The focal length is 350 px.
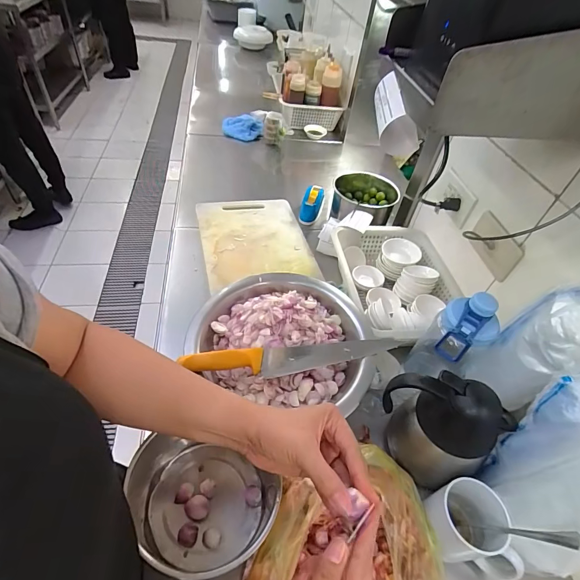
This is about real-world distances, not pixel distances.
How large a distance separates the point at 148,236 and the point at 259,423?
80.58 inches

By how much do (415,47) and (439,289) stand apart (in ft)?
1.533

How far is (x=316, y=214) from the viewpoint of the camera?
956mm

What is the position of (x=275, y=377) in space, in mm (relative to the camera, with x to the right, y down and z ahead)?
(-23, 139, 558)

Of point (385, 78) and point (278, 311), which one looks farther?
point (278, 311)

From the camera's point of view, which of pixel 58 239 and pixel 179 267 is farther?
pixel 58 239

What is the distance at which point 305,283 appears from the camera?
68.0cm

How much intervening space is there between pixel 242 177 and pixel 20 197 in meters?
1.413

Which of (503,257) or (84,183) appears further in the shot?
(84,183)

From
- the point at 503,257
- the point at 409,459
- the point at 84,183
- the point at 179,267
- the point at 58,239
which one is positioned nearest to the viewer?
the point at 409,459

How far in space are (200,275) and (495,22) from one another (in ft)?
2.163

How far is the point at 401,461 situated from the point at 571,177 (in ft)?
1.574

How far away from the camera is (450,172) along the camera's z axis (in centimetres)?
71.4

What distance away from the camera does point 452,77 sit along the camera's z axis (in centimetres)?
34.6

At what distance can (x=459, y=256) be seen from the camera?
808mm

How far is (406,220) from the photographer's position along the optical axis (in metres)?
0.899

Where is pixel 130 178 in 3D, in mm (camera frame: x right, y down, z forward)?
(-1095, -766, 2405)

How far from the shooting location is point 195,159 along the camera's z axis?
1.326m

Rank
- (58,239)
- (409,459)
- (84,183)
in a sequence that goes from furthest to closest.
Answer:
1. (84,183)
2. (58,239)
3. (409,459)

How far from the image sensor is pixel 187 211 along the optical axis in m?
1.339

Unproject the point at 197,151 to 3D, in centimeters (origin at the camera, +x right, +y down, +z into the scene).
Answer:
(-34.5, -51.7, 131.5)

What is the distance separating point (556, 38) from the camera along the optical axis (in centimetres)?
33.2

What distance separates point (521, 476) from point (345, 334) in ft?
1.038
